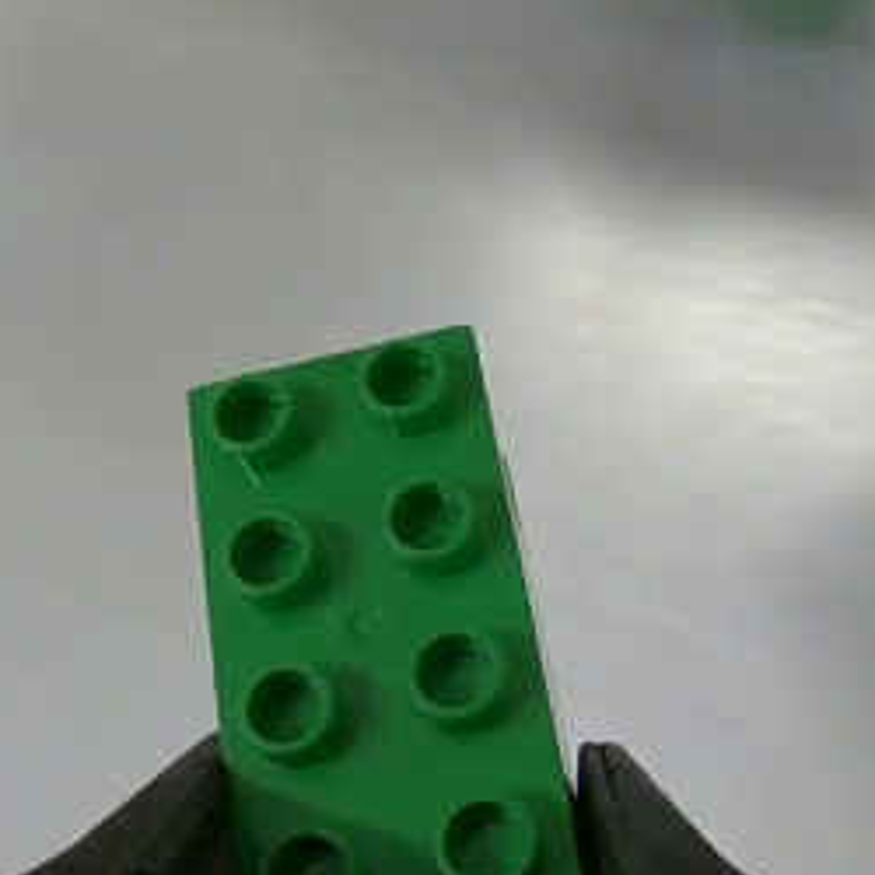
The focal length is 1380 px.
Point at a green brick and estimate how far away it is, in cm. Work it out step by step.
Pixel: (386, 712)
Endpoints: (217, 703), (535, 652)
Size in the image = √((535 − 217)² + (703 − 652)²) = 322 px
Real size ≈ 3.3 cm
Distance = focal length × real size / size in the image = 1380 × 3.3 / 322 = 14.1 cm
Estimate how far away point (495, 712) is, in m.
0.135
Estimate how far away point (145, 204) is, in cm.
37.6
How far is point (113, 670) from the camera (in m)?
0.394
